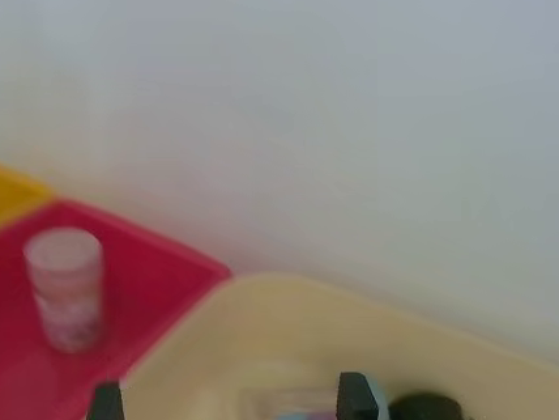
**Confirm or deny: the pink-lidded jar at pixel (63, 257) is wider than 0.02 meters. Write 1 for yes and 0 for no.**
1

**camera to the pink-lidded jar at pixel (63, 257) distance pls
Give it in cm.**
33.8

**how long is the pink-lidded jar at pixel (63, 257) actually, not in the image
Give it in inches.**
3.4

